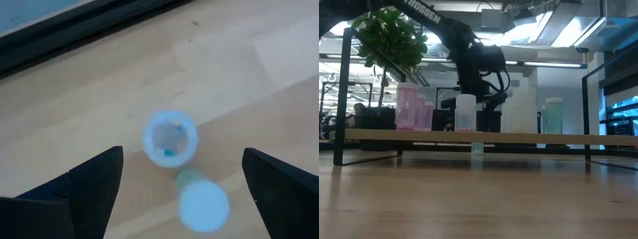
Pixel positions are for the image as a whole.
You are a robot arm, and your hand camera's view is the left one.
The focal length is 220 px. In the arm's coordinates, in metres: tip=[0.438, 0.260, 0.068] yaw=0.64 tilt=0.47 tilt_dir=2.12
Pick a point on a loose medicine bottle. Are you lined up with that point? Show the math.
Loose medicine bottle: at (170, 137)
Where the gripper would land: (182, 157)
Error right in the image ≈ -0.007 m
Error up in the image ≈ 0.011 m
Image right, in the arm's axes = (cos(yaw), sin(yaw)) = (cos(0.64), sin(0.64)) = (0.802, 0.597)
Image up, in the arm's axes = (-sin(yaw), cos(yaw)) = (-0.597, 0.802)
Move = error right * image right + error up * image up = -0.007 * (0.802, 0.597) + 0.011 * (-0.597, 0.802) = (-0.012, 0.005) m
Target = tip + move = (0.438, 0.260) + (-0.012, 0.005) = (0.426, 0.265) m
Length of the move = sqrt((-0.012)^2 + 0.005^2) = 0.013 m
Lined up (within 0.02 m)? 0.013 < 0.02, so yes
